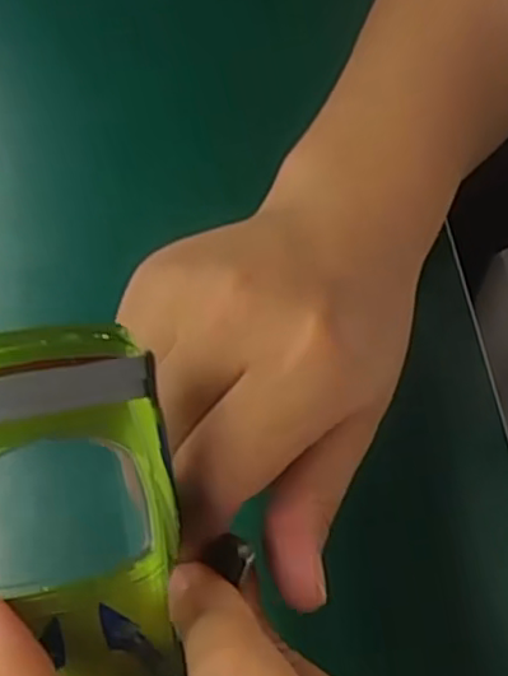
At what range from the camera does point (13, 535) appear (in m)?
0.155

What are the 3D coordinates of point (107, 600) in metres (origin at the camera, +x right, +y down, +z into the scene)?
(-0.028, 0.052, 0.146)

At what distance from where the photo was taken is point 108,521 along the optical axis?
0.521ft

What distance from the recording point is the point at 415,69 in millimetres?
270

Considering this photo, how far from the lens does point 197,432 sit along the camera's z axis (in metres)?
0.176

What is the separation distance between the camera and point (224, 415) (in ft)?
0.579

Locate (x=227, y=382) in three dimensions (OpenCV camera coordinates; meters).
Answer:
(-0.006, 0.011, 0.180)

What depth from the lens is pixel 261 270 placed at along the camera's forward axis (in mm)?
188

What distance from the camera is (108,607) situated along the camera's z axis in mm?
146

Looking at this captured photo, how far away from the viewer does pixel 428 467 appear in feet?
1.084

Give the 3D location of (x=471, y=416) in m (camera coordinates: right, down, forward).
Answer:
(0.096, 0.036, 0.335)

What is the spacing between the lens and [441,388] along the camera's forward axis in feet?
1.091
